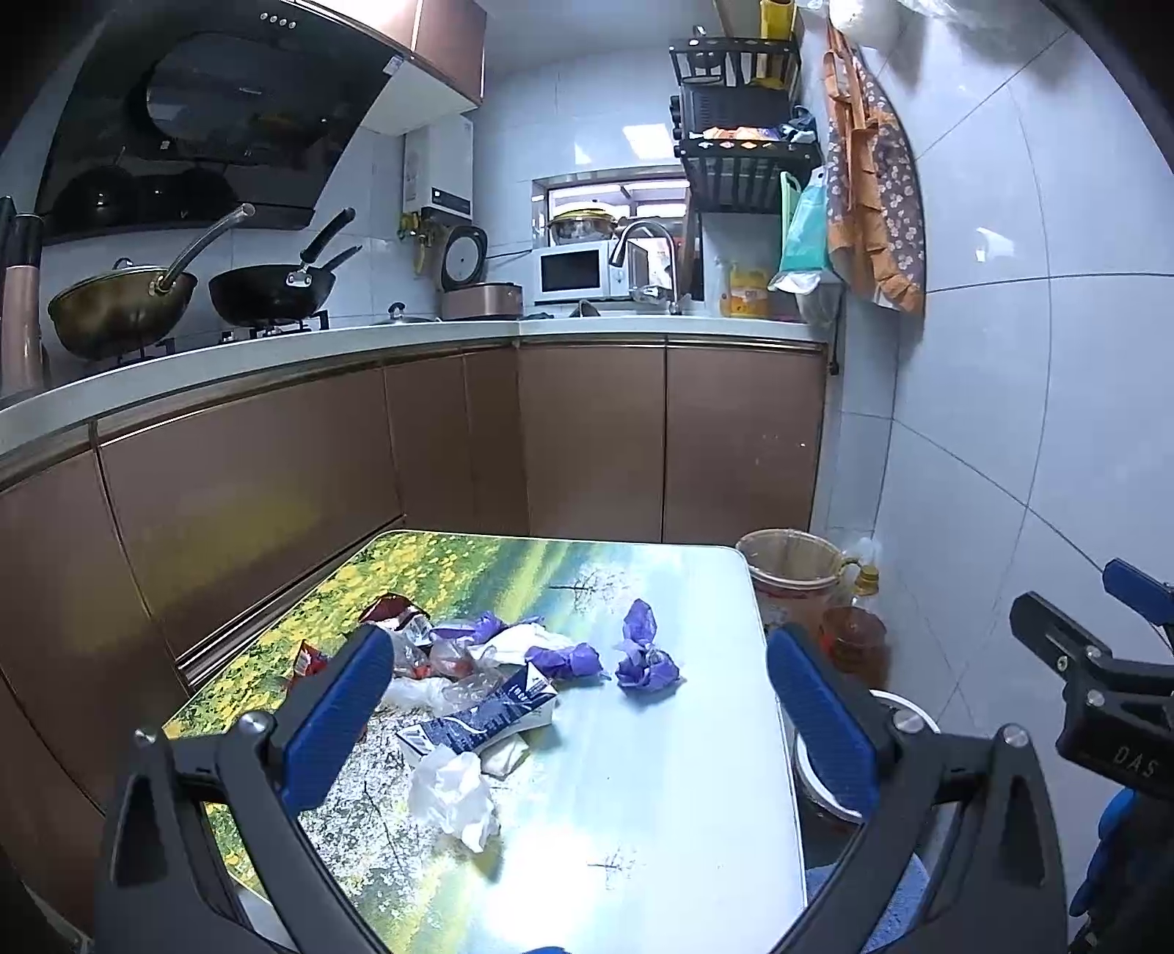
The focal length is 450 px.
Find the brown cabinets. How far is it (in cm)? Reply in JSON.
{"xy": [587, 440], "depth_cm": 135.7}
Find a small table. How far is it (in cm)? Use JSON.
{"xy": [660, 807], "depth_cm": 26.5}
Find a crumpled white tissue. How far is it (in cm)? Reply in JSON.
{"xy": [451, 796], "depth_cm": 23.2}
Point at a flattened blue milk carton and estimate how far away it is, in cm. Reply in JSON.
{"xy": [484, 715], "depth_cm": 31.2}
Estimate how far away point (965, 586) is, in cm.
51.7
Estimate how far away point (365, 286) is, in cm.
134.7
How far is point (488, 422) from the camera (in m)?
1.21
